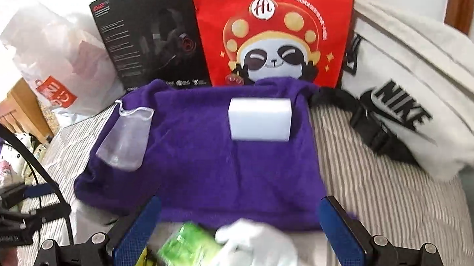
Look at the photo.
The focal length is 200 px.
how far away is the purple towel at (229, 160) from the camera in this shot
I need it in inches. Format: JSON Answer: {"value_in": 10.5}
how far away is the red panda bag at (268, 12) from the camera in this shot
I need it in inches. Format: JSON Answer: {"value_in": 9.5}
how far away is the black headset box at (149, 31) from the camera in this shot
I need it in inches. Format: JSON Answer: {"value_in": 11.4}
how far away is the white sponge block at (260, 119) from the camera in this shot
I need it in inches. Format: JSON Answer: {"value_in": 10.1}
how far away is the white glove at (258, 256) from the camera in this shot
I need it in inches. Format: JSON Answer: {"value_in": 5.7}
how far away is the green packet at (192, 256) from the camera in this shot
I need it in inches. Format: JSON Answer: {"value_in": 6.9}
